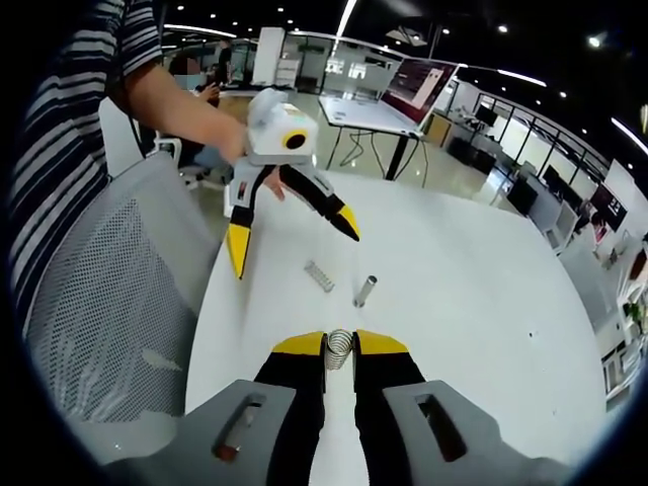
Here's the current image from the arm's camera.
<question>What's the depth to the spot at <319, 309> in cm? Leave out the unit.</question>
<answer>26.4</answer>
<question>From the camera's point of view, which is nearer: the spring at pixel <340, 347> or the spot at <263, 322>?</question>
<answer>spring at pixel <340, 347></answer>
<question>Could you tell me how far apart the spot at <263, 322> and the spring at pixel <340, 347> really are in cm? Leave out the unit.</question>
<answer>15.5</answer>
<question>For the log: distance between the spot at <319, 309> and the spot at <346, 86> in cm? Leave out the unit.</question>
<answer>539.6</answer>
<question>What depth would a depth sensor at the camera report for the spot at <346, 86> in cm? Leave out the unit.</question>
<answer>416.7</answer>
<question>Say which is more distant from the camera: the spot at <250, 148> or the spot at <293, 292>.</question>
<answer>spot at <293, 292></answer>
